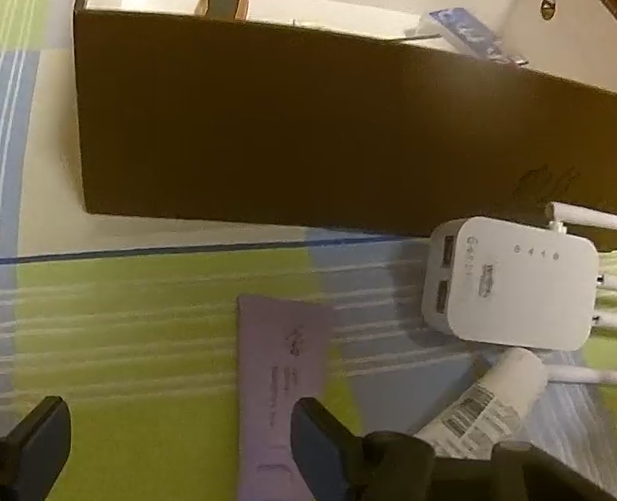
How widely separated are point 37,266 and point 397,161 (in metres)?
0.177

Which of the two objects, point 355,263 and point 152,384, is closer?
point 152,384

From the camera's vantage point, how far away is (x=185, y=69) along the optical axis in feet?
0.719

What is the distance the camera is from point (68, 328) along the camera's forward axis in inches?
9.63

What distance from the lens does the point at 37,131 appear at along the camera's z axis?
0.308m

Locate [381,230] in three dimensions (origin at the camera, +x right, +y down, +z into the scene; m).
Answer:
(0.040, -0.011, 0.323)

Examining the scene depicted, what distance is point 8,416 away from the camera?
21.3cm

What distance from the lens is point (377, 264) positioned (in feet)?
1.021

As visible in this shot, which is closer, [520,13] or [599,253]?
[599,253]

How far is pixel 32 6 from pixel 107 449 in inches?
13.08

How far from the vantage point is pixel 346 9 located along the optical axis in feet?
1.511

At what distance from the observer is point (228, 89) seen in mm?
230

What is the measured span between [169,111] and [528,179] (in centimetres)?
18.5

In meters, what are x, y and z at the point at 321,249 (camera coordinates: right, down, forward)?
(0.007, -0.001, 0.308)

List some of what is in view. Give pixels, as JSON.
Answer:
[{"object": "purple tube", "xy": [279, 396]}]

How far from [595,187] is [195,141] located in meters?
0.223

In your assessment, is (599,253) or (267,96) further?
(599,253)

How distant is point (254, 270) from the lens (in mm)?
290
